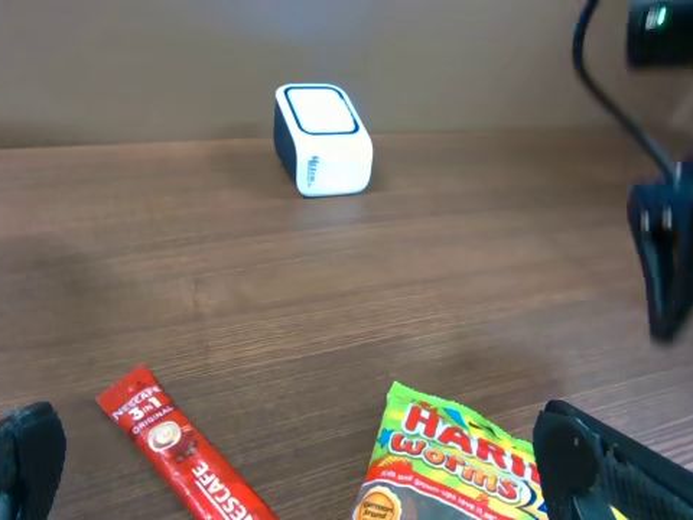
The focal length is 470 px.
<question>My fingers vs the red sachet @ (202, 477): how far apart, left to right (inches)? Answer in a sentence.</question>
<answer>The horizontal offset in the image from the tool tip to the red sachet @ (202, 477) is 2.1 inches left.</answer>
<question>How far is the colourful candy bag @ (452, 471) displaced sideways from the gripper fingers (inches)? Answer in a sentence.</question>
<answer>Laterally, the colourful candy bag @ (452, 471) lies away from the gripper tips by 3.0 inches right.</answer>
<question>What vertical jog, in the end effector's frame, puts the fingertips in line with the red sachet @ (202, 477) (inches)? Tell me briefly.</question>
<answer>It's 5.3 inches down in the gripper's frame.</answer>
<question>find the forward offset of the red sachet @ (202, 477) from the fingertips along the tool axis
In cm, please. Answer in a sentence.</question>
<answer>The forward distance from the fingertips along the tool axis to the red sachet @ (202, 477) is 9.7 centimeters.</answer>
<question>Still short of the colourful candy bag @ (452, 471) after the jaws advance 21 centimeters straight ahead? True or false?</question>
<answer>false</answer>
